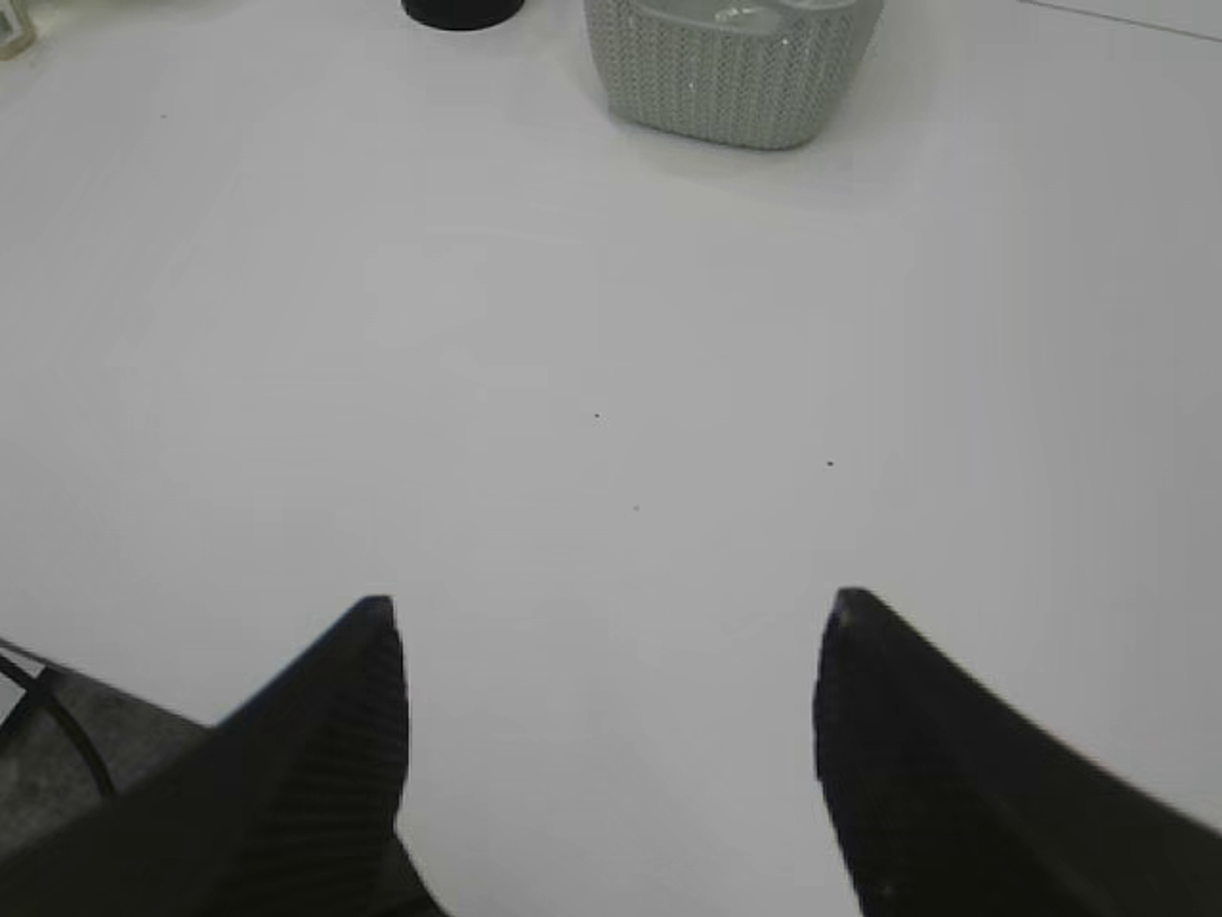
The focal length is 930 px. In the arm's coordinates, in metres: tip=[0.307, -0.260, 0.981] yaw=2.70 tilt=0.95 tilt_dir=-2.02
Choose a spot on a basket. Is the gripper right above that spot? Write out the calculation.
Basket: pixel (736, 79)
Going straight down, the gripper lands at: (586, 832)
Error right in the image ≈ 0.075 m
Error up in the image ≈ 0.340 m
Image right, in the arm's axes = (cos(yaw), sin(yaw)) = (cos(2.70), sin(2.70)) = (-0.904, 0.427)
Image up, in the arm's axes = (-sin(yaw), cos(yaw)) = (-0.427, -0.904)
Move = error right × image right + error up × image up = 0.075 × (-0.904, 0.427) + 0.340 × (-0.427, -0.904) = (-0.213, -0.275) m
New position = tip + move = (0.307, -0.260) + (-0.213, -0.275) = (0.094, -0.535) m
Length of the move = √((-0.213)² + (-0.275)²) = 0.348 m
Lined up (within 0.02 m)? 0.348 ≥ 0.02, so no
